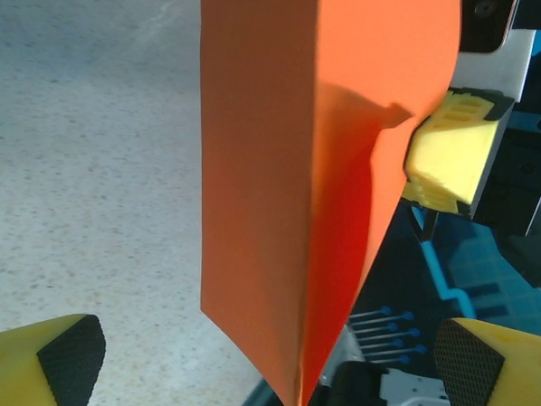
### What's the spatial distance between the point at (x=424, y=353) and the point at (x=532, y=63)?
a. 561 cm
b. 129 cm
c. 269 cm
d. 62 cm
d

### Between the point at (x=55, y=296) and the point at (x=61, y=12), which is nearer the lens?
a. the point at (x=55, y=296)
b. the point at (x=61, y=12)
a

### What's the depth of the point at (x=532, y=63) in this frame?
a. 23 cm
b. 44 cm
a

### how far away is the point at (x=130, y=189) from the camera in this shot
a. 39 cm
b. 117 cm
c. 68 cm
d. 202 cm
a

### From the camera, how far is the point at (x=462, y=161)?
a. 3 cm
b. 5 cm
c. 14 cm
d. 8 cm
c

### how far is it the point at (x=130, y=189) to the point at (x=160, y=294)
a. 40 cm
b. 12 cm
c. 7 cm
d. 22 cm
b

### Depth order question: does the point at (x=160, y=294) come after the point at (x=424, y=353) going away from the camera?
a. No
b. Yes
a

